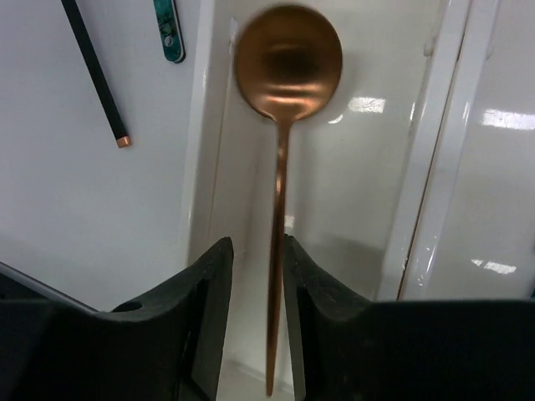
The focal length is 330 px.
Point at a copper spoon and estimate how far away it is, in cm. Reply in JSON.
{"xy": [288, 50], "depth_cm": 14.5}
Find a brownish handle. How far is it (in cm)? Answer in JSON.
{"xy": [277, 230], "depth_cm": 17.5}
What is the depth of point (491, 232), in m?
0.15
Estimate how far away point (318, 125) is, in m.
0.18
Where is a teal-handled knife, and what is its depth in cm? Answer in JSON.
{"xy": [171, 16], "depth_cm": 20.4}
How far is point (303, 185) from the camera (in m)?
0.19
